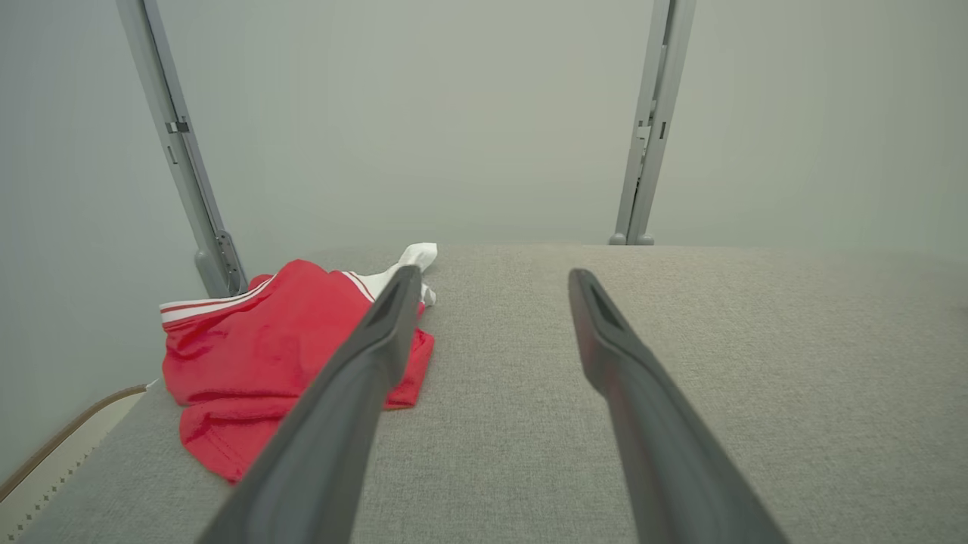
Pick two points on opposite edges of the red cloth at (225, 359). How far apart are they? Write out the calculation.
True size ≈ 18.2 cm
Endpoints: (180, 419), (301, 261)
Size in the image = sqrt((301 - 180)^2 + (419 - 261)^2) = 199 px
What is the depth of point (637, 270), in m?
0.458
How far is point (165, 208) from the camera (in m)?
0.681
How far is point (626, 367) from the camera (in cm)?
7.4
